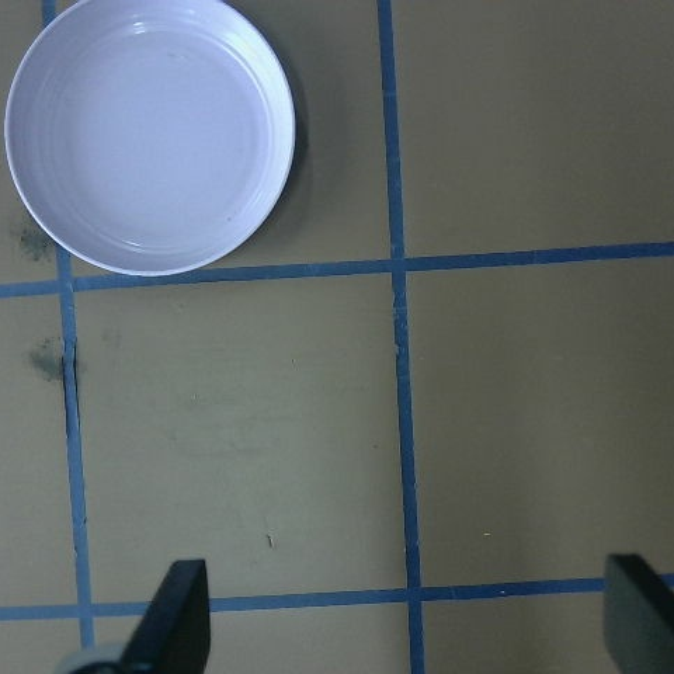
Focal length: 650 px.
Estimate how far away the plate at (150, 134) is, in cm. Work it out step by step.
Real size ≈ 19.9 cm
Opposite edges: (4, 138), (295, 138)
Apparent size = 295 - 4 = 291 px
Distance = focal length · real size / apparent size = 650 · 19.9 / 291 = 44.5 cm
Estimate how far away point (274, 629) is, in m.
0.476
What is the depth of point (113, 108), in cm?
46.3
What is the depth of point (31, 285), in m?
0.471
